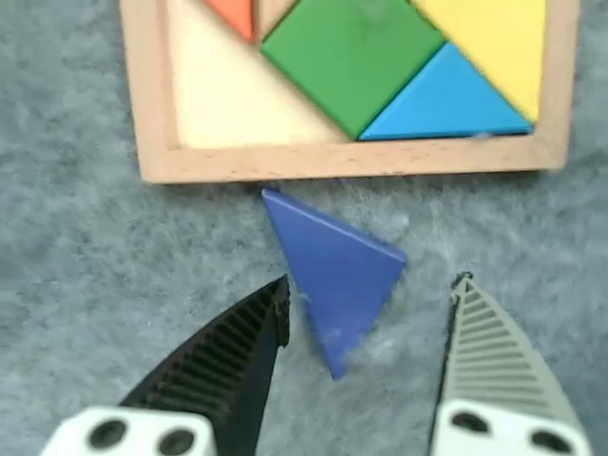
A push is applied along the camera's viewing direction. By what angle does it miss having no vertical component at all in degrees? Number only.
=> 78
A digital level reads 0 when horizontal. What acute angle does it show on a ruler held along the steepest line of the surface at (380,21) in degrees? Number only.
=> 1
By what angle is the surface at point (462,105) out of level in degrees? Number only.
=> 1
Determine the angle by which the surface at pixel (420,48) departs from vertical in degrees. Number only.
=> 88
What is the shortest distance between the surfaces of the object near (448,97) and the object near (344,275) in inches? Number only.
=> 0.9
